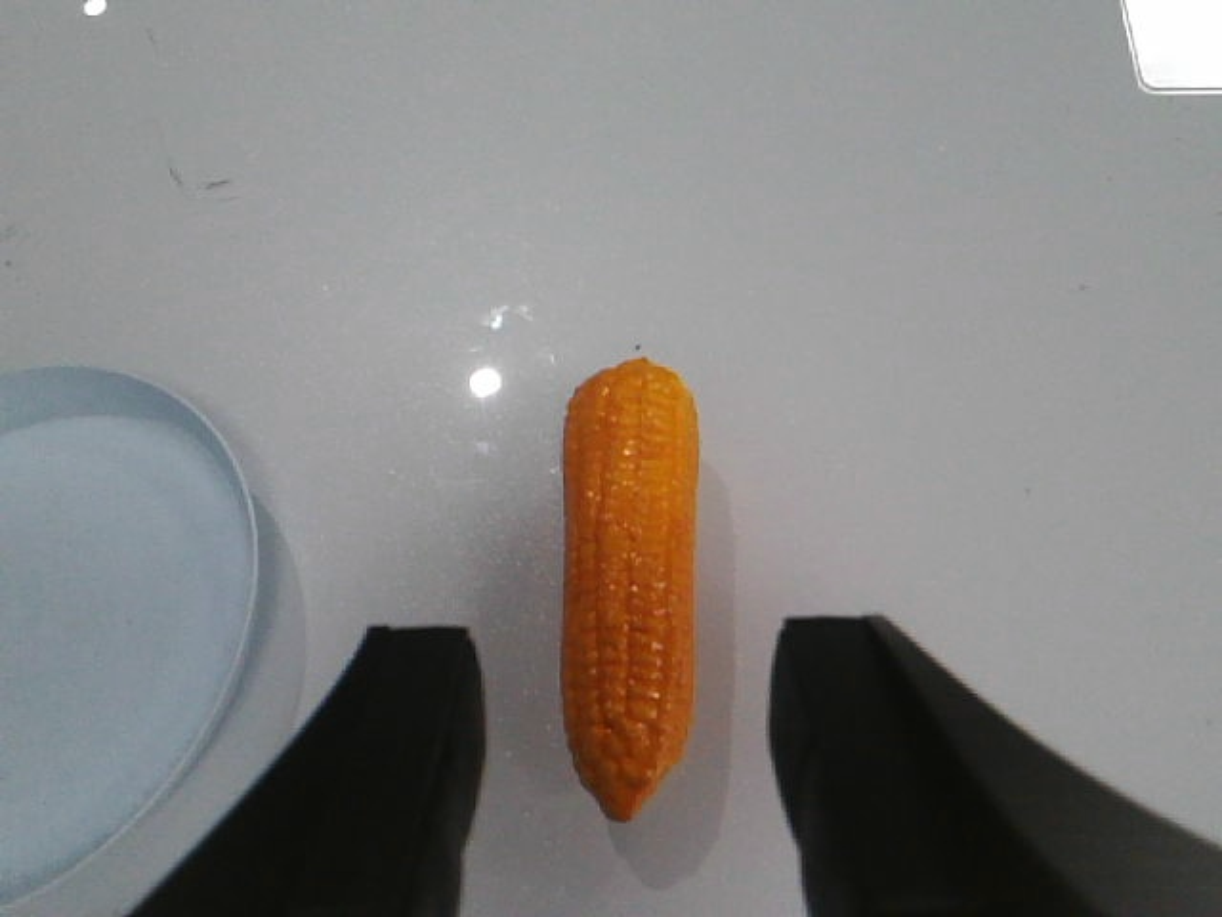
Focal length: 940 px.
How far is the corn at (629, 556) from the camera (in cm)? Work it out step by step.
Physical span ≈ 13.5 cm
Opposite edges: (627, 818), (631, 362)
Span in pixels = sqrt((631 - 627)^2 + (818 - 362)^2) = 456 px
Depth = focal length * physical span / span in pixels = 940 * 13.5 / 456 = 27.8 cm
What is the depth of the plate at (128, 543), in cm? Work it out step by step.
Physical span ≈ 15.4 cm
Opposite edges: (128, 377), (128, 826)
Span in pixels = 826 - 377 = 449 px
Depth = focal length * physical span / span in pixels = 940 * 15.4 / 449 = 32.2 cm
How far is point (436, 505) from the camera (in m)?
0.332
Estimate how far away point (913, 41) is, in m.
0.407
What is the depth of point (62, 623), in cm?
32.3
